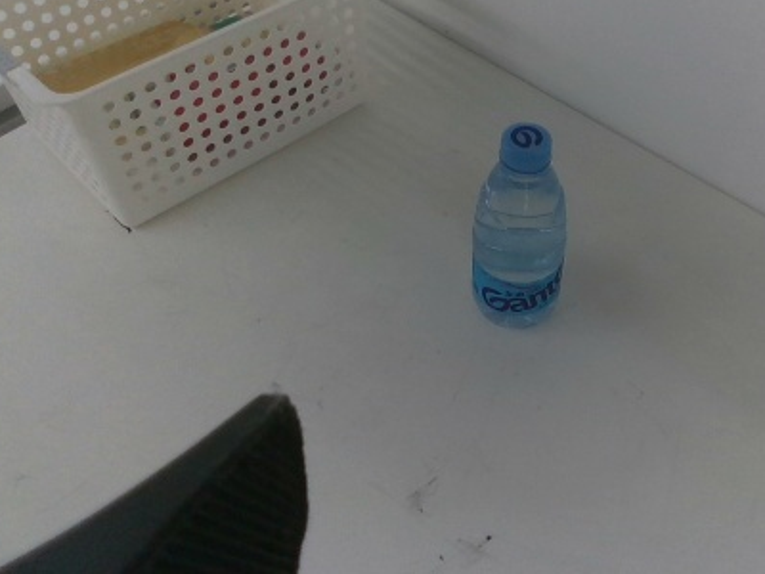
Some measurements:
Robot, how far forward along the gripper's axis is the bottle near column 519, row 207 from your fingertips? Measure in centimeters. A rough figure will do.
41 cm.
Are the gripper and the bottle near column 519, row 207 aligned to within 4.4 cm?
No.
